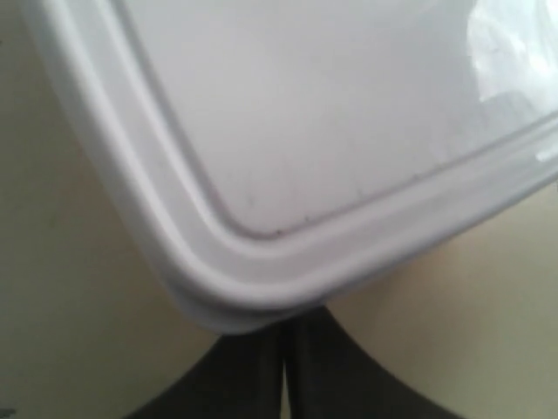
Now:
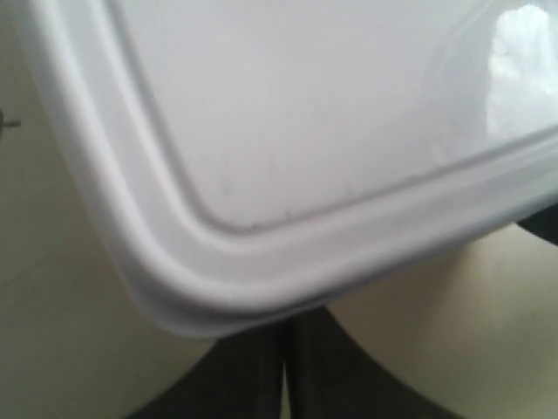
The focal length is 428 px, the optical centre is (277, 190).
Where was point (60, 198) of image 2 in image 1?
[47, 116]
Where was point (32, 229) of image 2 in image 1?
[22, 144]
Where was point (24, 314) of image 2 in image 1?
[19, 223]
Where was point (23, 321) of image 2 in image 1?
[19, 229]
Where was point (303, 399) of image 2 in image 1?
on the gripper
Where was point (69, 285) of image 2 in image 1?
[60, 198]
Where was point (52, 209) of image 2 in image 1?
[40, 127]
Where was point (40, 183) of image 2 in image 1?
[27, 101]
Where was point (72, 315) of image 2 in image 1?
[65, 225]
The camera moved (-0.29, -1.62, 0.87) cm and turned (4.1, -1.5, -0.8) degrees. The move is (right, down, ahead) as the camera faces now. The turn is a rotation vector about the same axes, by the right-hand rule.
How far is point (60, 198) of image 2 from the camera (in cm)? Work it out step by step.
Match in image 1: (47, 116)
Lens distortion: small
Corrected for the turn = (47, 116) rotated by (-4.1, 1.5, 0.8) degrees = (64, 145)
Parallax in y = 145 - 198 = -53 px
Pixels from centre = 145 - 190 = -45 px
Depth = (focal length * move down - pixels from centre * move ahead) / parallax = (428 * (-1.62) - (-45) * 0.87) / (-53) = (-693.36 - (-39.15)) / (-53) = -654.21 / (-53) = 12.3 cm
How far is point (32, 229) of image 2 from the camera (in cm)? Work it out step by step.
Match in image 1: (22, 144)
Lens distortion: small
Corrected for the turn = (22, 144) rotated by (-4.1, 1.5, 0.8) degrees = (39, 172)
Parallax in y = 172 - 229 = -57 px
Pixels from centre = 172 - 190 = -18 px
Depth = (focal length * move down - pixels from centre * move ahead) / parallax = (428 * (-1.62) - (-18) * 0.87) / (-57) = (-693.36 - (-15.66)) / (-57) = -677.7 / (-57) = 11.9 cm
